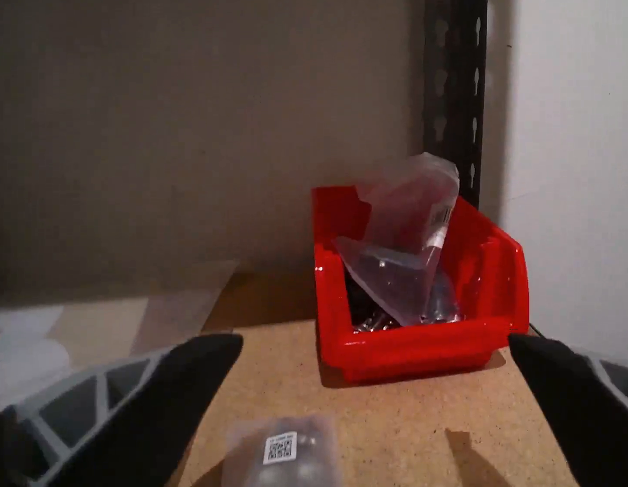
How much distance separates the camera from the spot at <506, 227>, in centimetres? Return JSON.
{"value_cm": 40.1}
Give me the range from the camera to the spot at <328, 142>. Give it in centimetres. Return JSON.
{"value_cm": 35.5}
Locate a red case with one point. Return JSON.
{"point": [419, 342]}
